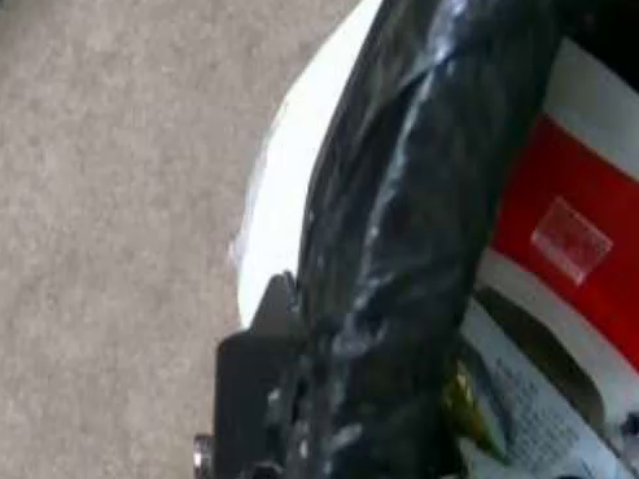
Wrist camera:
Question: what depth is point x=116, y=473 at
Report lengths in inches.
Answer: 14.3 inches

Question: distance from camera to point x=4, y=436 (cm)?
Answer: 37.4 centimetres

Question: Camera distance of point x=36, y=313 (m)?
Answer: 0.395 metres

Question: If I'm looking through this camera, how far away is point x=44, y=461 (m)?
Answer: 0.368 metres

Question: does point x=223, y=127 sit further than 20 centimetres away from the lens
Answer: yep

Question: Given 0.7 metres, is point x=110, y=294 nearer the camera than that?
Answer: yep

